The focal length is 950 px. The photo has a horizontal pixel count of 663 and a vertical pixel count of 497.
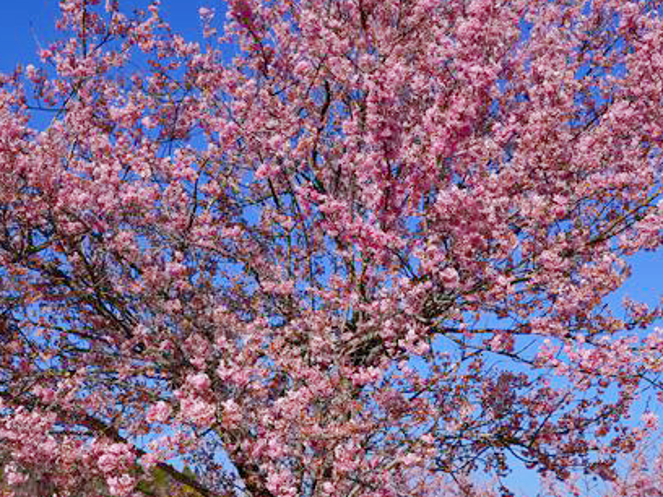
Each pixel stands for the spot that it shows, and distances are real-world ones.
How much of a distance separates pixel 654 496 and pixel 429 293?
658cm

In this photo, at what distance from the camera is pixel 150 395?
9.30 meters

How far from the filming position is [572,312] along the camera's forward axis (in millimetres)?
8701

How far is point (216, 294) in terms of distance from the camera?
9954 mm

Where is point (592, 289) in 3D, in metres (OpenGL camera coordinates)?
(2.24, -0.38, -8.60)

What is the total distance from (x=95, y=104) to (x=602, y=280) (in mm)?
5500

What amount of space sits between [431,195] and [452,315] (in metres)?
1.21

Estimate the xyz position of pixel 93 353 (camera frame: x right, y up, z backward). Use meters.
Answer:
(-2.43, -1.06, -9.45)

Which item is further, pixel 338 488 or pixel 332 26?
pixel 332 26

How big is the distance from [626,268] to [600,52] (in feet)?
11.5

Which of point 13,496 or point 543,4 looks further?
point 543,4

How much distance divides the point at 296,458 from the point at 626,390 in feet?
9.68

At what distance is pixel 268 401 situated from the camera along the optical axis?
29.0 ft

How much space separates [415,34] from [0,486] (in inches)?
243

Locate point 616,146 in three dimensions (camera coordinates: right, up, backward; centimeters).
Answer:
(274, 96, -980)

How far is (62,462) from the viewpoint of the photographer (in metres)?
8.22

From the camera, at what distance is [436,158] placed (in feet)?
30.0

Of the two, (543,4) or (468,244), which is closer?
(468,244)

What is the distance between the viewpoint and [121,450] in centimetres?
808

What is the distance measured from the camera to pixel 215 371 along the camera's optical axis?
28.8 ft

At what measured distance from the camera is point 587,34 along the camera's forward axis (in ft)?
37.9
